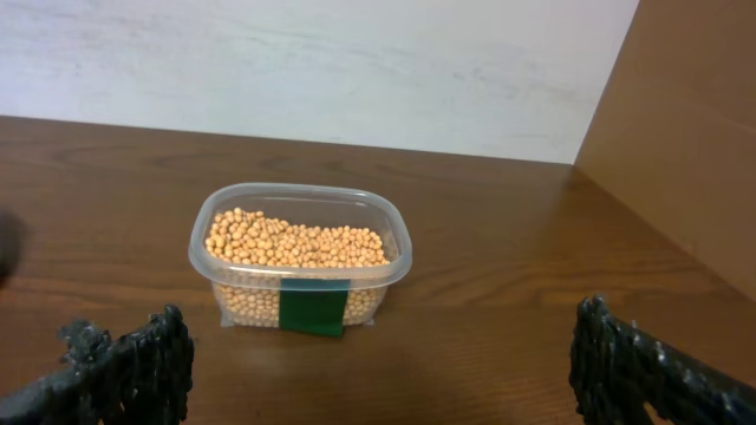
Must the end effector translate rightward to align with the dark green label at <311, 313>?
no
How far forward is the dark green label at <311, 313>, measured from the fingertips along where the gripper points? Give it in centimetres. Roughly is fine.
15 centimetres
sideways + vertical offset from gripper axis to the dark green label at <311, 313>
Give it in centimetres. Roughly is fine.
5 centimetres left / 11 centimetres down
